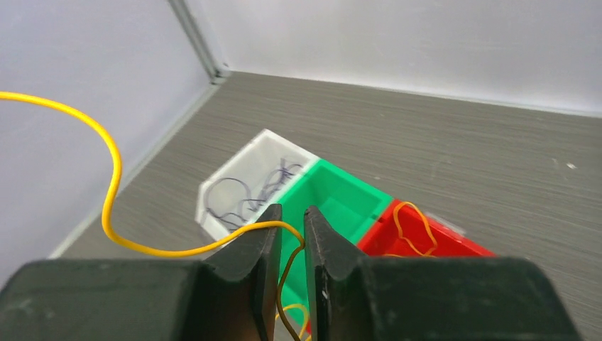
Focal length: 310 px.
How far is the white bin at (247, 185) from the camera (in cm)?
47.4
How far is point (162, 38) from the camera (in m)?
0.713
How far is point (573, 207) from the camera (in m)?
0.387
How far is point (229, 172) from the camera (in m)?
0.478
